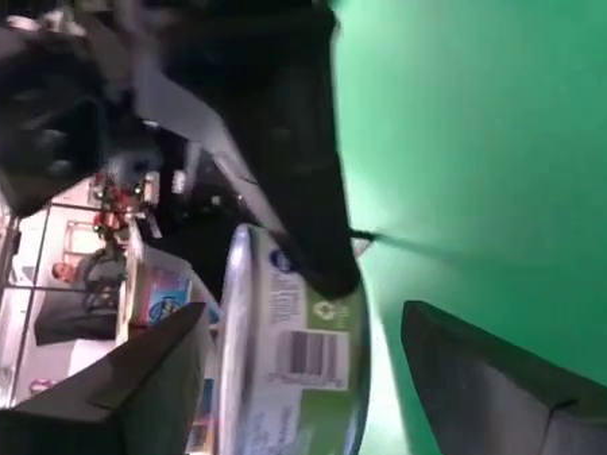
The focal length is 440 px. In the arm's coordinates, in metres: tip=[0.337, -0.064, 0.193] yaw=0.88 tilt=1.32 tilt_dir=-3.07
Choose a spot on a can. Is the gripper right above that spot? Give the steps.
Can: at (293, 390)
Going straight down, the gripper lands at: (315, 323)
Error right in the image ~ -0.008 m
Error up in the image ~ -0.016 m
Image right, in the arm's axes = (cos(yaw), sin(yaw)) = (cos(0.88), sin(0.88)) = (0.637, 0.771)
Image up, in the arm's axes = (-sin(yaw), cos(yaw)) = (-0.771, 0.637)
Move = error right * image right + error up * image up = -0.008 * (0.637, 0.771) + (-0.016) * (-0.771, 0.637) = (0.007, -0.016) m
Target = tip + move = (0.337, -0.064) + (0.007, -0.016) = (0.344, -0.080) m
Distance to move = sqrt(0.007**2 + (-0.016)**2) = 0.017 m
Lined up (within 0.02 m)? 0.017 < 0.02, so yes
